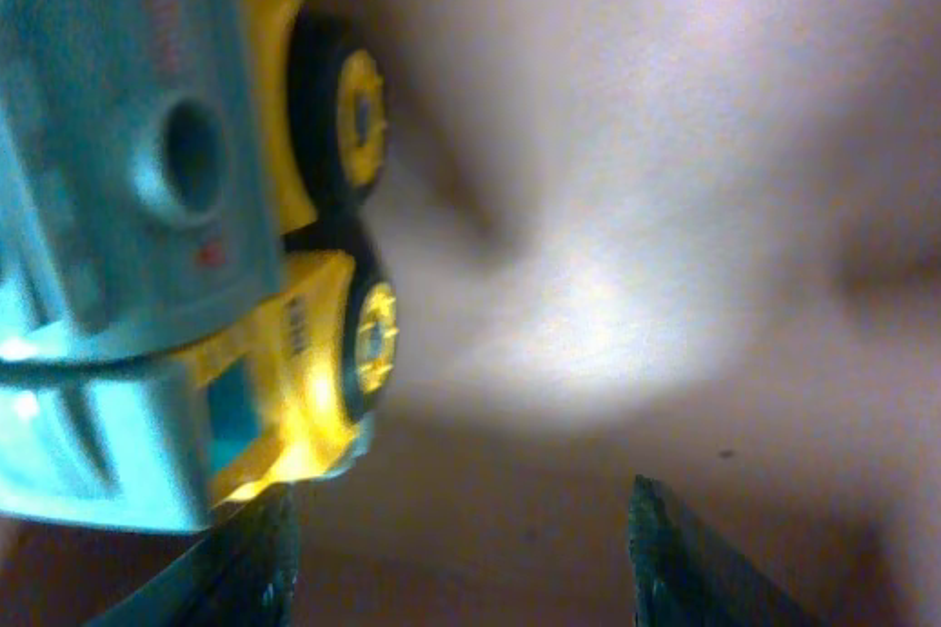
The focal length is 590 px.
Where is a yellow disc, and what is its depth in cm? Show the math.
Location: (358, 89)
Opposite edges: (362, 49), (362, 186)
Size in the image = 186 - 49 = 137 px
Physical size ≈ 2.4 cm
Depth = focal length * physical size / size in the image = 590 * 2.4 / 137 = 10.3 cm
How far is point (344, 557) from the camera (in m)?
0.168
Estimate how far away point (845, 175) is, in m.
0.109
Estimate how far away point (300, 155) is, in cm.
9.6
